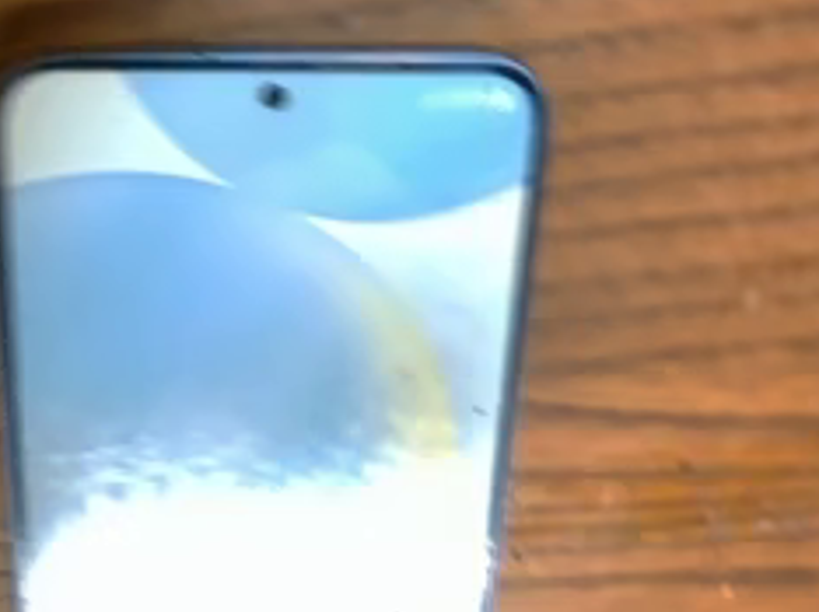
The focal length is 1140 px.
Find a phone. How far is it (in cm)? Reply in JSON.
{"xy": [267, 201], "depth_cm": 15.4}
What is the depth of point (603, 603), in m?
0.196
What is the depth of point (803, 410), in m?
0.185
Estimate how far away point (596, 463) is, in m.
0.185
